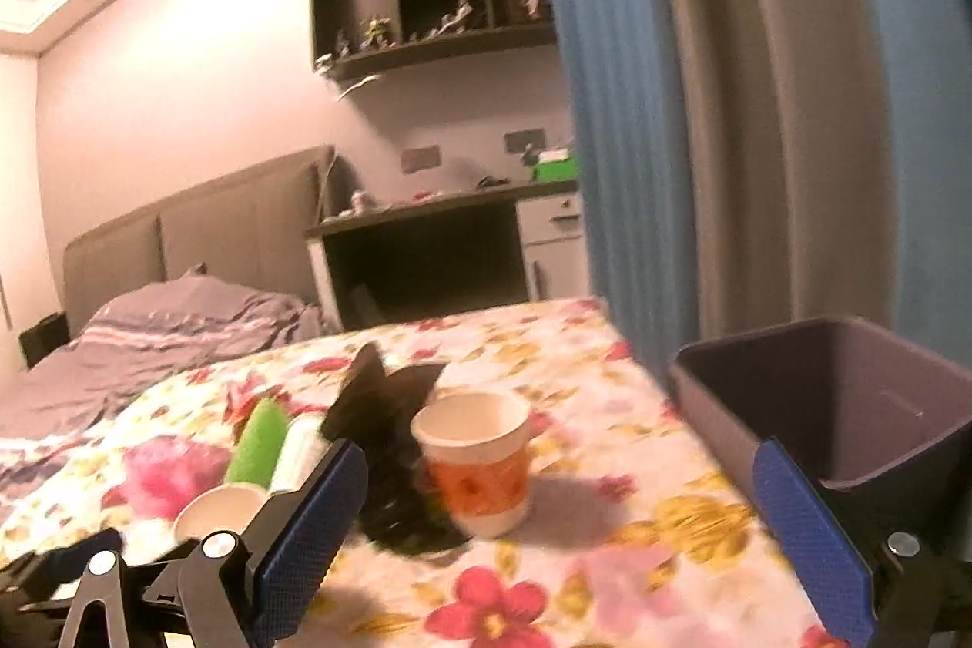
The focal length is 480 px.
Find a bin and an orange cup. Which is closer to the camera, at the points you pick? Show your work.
Bin: pixel (854, 413), depth ≈ 44.9 cm
Orange cup: pixel (480, 467), depth ≈ 26.2 cm
Comparison: 26.2 < 44.9
Closer: orange cup
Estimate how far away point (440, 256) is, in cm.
176.9
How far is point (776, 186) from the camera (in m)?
0.504
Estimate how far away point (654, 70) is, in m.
0.625
